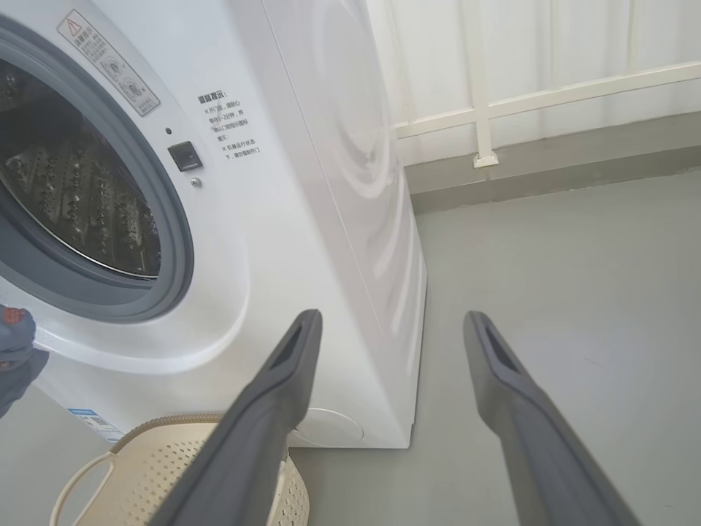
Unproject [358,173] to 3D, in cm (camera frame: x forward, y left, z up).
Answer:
(42.3, -1.0, 10.2)

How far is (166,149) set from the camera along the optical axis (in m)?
0.316

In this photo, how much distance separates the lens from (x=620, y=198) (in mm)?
852

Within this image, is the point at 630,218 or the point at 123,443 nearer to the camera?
the point at 123,443

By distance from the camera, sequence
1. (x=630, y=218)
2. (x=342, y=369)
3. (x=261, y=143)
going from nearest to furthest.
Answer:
(x=261, y=143) → (x=342, y=369) → (x=630, y=218)

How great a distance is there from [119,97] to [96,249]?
1.085 ft

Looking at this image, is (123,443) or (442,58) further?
(442,58)

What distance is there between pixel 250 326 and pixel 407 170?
1001mm

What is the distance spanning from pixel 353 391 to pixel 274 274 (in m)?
0.181

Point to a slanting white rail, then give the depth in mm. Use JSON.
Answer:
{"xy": [645, 73], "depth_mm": 897}

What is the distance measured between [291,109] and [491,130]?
109.4 centimetres

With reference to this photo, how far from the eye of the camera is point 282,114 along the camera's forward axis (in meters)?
0.276

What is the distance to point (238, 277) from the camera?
36.4cm

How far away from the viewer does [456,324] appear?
2.233 feet

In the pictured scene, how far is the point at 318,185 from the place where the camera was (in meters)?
0.315

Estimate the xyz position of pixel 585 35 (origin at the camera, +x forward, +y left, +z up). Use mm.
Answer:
(914, -613, 596)

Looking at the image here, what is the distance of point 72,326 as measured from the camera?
19.64 inches

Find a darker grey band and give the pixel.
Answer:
[608, 168]

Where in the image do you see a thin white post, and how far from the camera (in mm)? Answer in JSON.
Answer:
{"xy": [480, 109], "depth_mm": 1046}

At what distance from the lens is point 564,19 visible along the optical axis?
0.909 meters

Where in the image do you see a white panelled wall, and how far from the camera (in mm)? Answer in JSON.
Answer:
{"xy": [572, 36], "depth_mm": 926}
